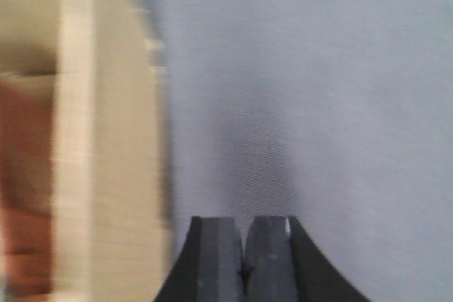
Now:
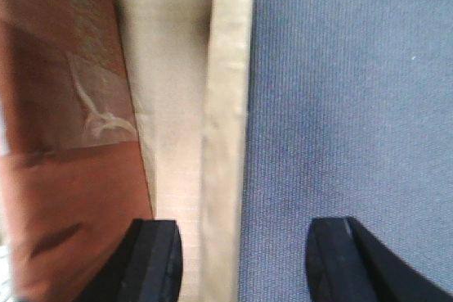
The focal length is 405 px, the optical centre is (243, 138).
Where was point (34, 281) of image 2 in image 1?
[13, 254]
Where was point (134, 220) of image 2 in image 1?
on the gripper
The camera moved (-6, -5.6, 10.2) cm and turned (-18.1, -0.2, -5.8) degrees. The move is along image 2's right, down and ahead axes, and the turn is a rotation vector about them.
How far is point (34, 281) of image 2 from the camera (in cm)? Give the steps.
In image 1: (13, 254)
Lens distortion: small
With the camera's turn undone = (13, 254) rotated by (18.1, 0.2, 5.8) degrees = (18, 100)
Disparity in y = 100 - 281 = -181 px
Pixels from centre = 100 - 138 = -38 px
Depth = (focal length * move down - pixels from centre * move ahead) / disparity = (405 * (-5.6) - (-38) * 10.2) / (-181) = (-2268 - (-387.6)) / (-181) = -1880.4 / (-181) = 10.4 cm
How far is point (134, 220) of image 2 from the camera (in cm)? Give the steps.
In image 1: it moves with the camera, so can't triangulate
Estimated depth ~ 11.4 cm
